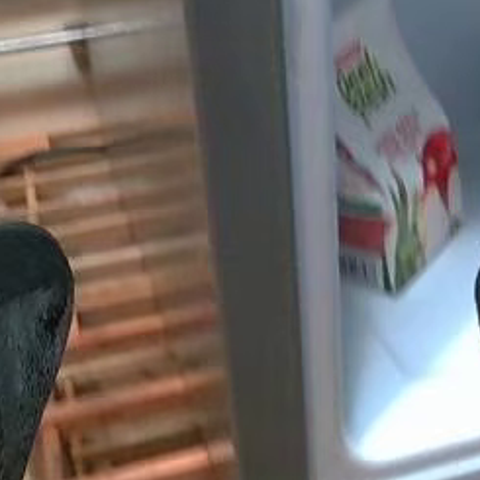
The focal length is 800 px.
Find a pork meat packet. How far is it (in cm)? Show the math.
Position in the image: (392, 130)
Edges: (393, 4), (402, 286)
Span in pixels = √((402 − 393)² + (286 − 4)²) = 282 px
Physical span ≈ 11.8 cm
Distance = focal length × physical span ÷ span in pixels = 800 × 11.8 ÷ 282 = 33.5 cm
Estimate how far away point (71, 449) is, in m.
0.342
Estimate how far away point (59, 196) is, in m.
0.562
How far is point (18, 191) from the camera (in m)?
0.566
